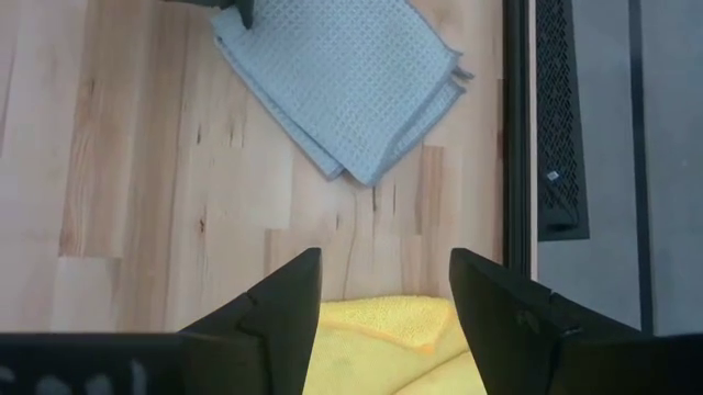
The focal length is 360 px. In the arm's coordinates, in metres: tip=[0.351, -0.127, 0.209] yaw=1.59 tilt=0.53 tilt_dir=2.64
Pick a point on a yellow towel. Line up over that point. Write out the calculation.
Yellow towel: pixel (389, 339)
Where the gripper would land: (297, 243)
Gap right in the image ≈ 0.085 m
Gap up in the image ≈ -0.090 m
Image right, in the arm's axes = (cos(yaw), sin(yaw)) = (cos(1.59), sin(1.59)) = (-0.019, 1.000)
Image up, in the arm's axes = (-sin(yaw), cos(yaw)) = (-1.000, -0.019)
Move = gap right * image right + gap up * image up = 0.085 * (-0.019, 1.000) + (-0.090) * (-1.000, -0.019) = (0.088, 0.087) m
Target = tip + move = (0.351, -0.127) + (0.088, 0.087) = (0.439, -0.040) m
Length of the move = sqrt(0.088^2 + 0.087^2) = 0.124 m
Lined up already (within 0.02 m)? 0.124 >= 0.02, so no
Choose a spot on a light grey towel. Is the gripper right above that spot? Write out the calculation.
Light grey towel: pixel (343, 61)
Where the gripper would land: (297, 243)
Gap right in the image ≈ 0.041 m
Gap up in the image ≈ 0.174 m
Image right, in the arm's axes = (cos(yaw), sin(yaw)) = (cos(1.59), sin(1.59)) = (-0.019, 1.000)
Image up, in the arm's axes = (-sin(yaw), cos(yaw)) = (-1.000, -0.019)
Move = gap right * image right + gap up * image up = 0.041 * (-0.019, 1.000) + 0.174 * (-1.000, -0.019) = (-0.175, 0.038) m
Target = tip + move = (0.351, -0.127) + (-0.175, 0.038) = (0.176, -0.089) m
Length of the move = sqrt((-0.175)^2 + 0.038^2) = 0.179 m
Lined up (within 0.02 m)? 0.179 >= 0.02, so no
